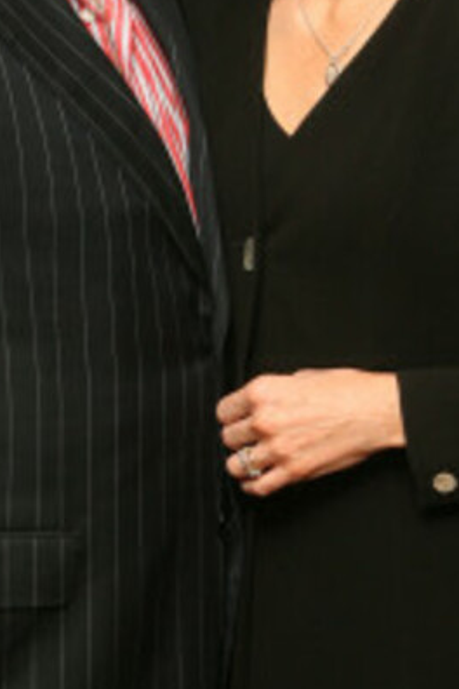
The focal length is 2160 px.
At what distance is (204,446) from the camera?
1911 millimetres

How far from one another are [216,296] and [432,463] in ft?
0.81

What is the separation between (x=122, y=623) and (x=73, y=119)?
1.42ft

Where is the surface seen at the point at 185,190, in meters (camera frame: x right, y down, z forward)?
(-0.04, -0.14, 1.91)

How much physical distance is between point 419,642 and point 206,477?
0.24m

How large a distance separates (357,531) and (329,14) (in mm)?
481

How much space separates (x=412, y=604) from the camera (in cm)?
191

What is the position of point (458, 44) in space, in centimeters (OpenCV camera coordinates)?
(20, -26, 187)

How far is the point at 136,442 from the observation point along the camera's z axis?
1.83m

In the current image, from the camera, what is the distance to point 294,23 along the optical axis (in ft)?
6.72

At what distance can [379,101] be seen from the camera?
1.91 metres

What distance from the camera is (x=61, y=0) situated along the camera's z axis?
183 centimetres

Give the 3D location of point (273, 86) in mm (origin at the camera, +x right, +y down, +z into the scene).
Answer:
(42, -241, 2013)

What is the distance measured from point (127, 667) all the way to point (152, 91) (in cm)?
52

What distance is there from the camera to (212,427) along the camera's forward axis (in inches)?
75.5

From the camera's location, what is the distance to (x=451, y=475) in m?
1.86

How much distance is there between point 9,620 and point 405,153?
521 mm

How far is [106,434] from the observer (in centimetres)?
180
